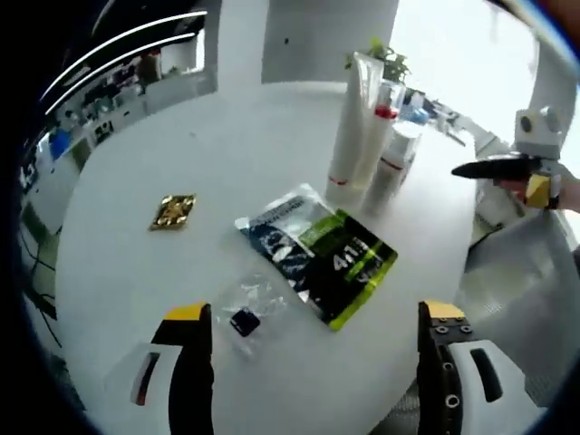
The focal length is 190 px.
More than 0.54 m between the camera and the round white table at (227, 136)? Yes or no?
No
From pixel (321, 352), how far is the blue-white sachet at (280, 227) (m)?
0.138
Is the blue-white sachet at (280, 227) further away from the camera than the tall tube at (352, 118)? Yes or no?
Yes
When you look at this picture and think about how far things are from the camera, which would you say is nearer, pixel (277, 343) or the red-banded pump bottle at (381, 127)?
pixel (277, 343)
I'm trying to figure out if pixel (321, 352) or the shorter bottle at (398, 157) is closer to the camera. Which?
pixel (321, 352)
